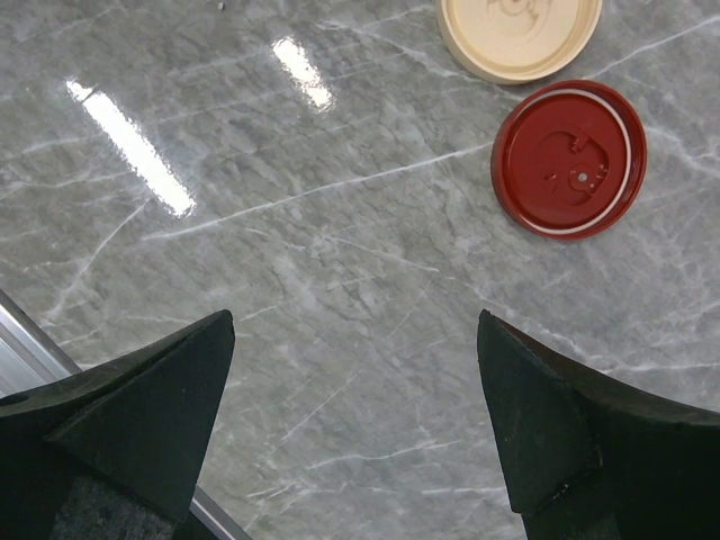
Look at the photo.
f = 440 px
The cream disc lid at pixel (513, 42) lies ahead of the gripper tips, along the gripper axis, by 0.250 m.
Measured sideways from the fingers, the position of the cream disc lid at pixel (513, 42) is 0.109 m right.
The approach-axis offset between the TCP and the red lid at pixel (568, 165) is 0.200 m.
In the left-right direction, the red lid at pixel (568, 165) is displaced from the claw by 0.159 m right.
